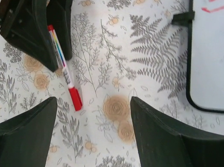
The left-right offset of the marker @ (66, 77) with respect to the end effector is 4 centimeters left.
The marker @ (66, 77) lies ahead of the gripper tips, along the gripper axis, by 10 centimeters.
